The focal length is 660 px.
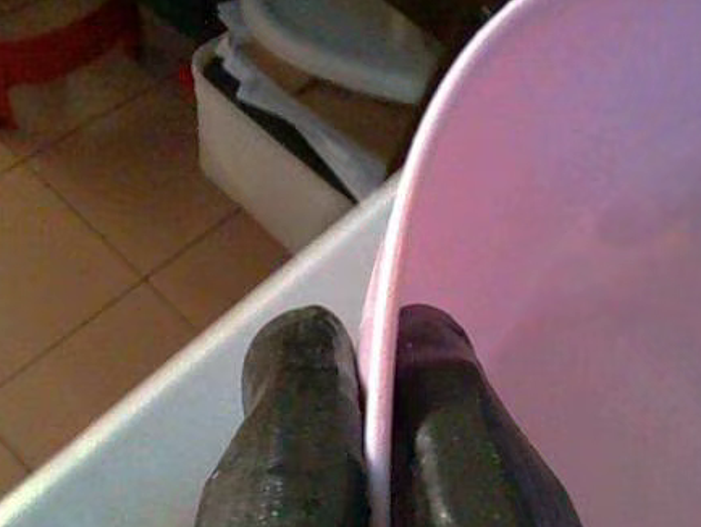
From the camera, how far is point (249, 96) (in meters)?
0.800

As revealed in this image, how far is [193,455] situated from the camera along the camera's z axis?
0.385ft

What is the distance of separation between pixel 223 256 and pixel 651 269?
2.680ft

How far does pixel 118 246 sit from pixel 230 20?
1.093ft

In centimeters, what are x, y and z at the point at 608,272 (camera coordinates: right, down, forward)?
(5.1, 0.2, 13.5)

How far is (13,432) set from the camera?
2.437 feet

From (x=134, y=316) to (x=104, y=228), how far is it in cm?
14.2

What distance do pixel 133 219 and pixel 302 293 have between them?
32.55 inches

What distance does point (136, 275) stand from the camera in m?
0.872

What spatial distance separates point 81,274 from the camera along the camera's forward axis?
85.5 centimetres

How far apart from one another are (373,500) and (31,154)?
3.287ft

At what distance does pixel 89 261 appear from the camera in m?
0.867

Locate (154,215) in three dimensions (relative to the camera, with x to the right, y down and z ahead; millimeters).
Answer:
(-283, -68, 926)

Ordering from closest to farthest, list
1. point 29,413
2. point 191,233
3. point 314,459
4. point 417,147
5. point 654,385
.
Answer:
1. point 314,459
2. point 417,147
3. point 654,385
4. point 29,413
5. point 191,233

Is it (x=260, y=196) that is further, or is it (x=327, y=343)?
(x=260, y=196)

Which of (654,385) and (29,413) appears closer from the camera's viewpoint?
(654,385)

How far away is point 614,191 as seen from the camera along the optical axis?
132 millimetres

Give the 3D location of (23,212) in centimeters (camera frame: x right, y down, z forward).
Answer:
(-45.4, -7.1, 88.0)

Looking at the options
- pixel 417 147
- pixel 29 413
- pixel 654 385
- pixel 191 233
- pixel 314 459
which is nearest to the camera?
pixel 314 459

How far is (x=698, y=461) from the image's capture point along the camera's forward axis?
13.5 cm

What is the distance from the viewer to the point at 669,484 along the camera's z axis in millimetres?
131

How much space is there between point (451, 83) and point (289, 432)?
46mm

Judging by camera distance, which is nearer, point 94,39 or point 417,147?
point 417,147
